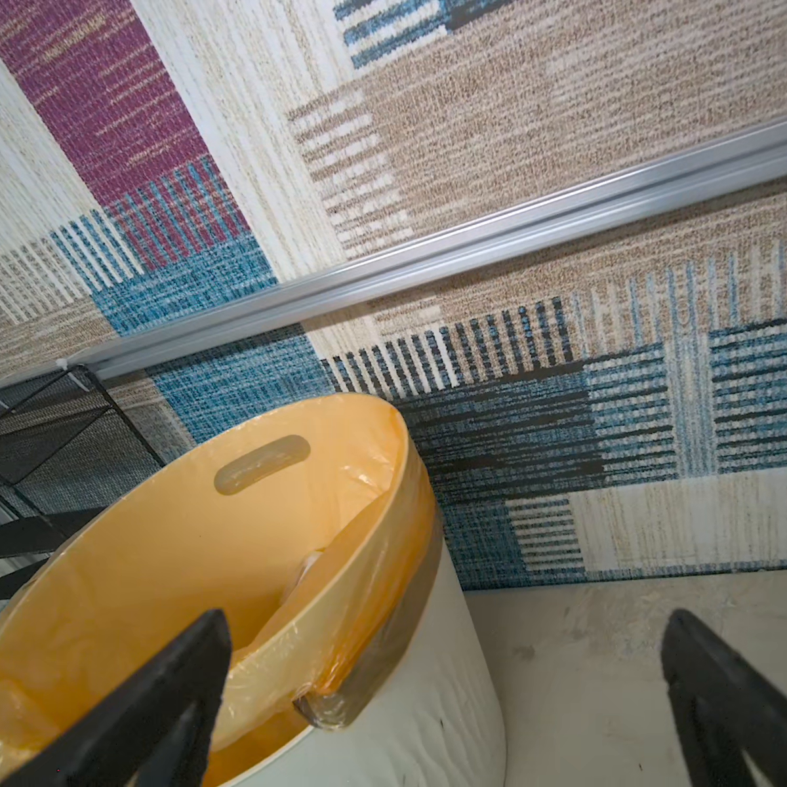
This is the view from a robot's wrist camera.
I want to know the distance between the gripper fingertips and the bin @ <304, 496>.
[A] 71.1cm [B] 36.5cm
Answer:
B
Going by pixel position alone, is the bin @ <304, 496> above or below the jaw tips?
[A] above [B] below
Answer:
A
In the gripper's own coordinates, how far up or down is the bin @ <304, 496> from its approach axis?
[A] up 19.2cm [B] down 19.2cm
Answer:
B
